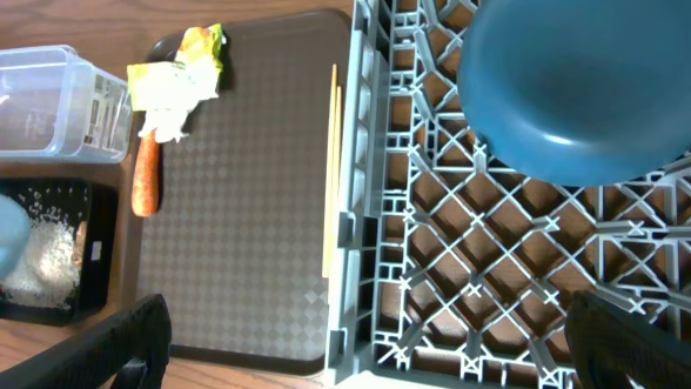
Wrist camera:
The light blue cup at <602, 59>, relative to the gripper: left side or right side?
right

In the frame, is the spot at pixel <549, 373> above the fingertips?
No.

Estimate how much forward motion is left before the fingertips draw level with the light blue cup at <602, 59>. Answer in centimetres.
20.3 cm forward.

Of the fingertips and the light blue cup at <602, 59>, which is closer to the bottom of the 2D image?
The fingertips.

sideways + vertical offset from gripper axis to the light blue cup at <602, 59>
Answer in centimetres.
15.7 cm right, 4.2 cm up.

